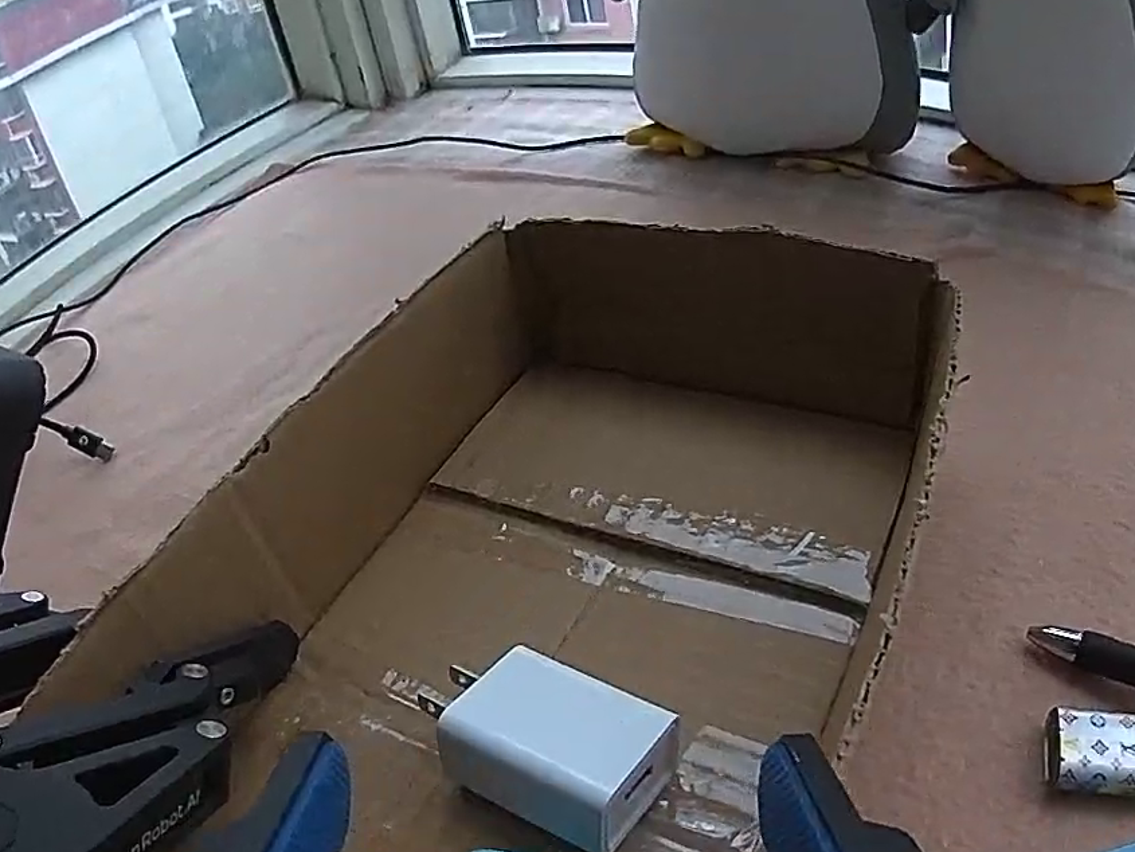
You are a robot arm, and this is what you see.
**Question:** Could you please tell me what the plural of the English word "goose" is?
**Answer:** The plural of "goose" is "geese".

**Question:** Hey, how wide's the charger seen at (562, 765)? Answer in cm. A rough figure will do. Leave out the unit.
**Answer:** 5

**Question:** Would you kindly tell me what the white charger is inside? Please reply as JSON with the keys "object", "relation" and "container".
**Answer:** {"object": "white charger", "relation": "in", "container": "cardboard box"}

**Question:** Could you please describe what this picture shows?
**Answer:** A white charger sits in an open cardboard box on a pinkish surface by some windows, with two penguin-like plush toys behind the box and a pen and a patterned cylindrical item to its right.

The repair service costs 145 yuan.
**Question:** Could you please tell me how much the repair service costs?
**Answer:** 145 yuan

